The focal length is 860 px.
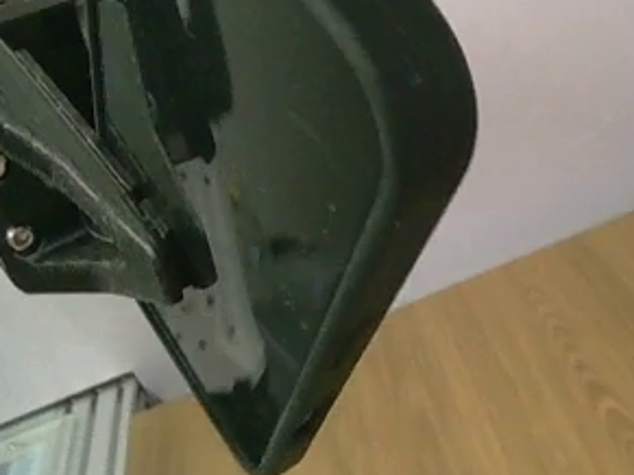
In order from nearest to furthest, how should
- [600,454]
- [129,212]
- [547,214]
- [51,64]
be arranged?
[129,212] → [51,64] → [600,454] → [547,214]

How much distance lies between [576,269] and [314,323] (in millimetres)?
713

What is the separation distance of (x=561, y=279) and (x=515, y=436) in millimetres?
193

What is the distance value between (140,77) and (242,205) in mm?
32

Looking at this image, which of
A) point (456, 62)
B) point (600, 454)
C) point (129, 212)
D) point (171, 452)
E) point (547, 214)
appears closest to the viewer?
point (456, 62)

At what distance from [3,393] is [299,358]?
0.871 meters

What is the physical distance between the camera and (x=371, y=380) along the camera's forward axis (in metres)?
0.774

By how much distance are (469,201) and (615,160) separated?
0.161 meters

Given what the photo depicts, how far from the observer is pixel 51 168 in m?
0.185

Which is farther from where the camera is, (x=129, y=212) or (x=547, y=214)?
(x=547, y=214)

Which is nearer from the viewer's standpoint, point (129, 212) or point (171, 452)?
point (129, 212)

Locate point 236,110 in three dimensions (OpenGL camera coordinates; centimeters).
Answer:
(-1.1, 1.7, -11.4)

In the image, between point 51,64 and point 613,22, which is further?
point 613,22

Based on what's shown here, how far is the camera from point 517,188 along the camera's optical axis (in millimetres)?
874

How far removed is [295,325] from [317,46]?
0.181ft

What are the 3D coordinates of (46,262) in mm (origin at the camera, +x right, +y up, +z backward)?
(-66, -6, -215)

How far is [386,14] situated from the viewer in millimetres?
82

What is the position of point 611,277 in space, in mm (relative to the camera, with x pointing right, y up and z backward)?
(269, -37, -764)

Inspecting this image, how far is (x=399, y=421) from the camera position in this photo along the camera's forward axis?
717 millimetres

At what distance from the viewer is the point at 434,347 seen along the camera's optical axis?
0.778 m

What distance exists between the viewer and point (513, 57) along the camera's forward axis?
807 mm

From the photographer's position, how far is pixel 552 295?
77.5 cm

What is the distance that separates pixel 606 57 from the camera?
0.818 meters
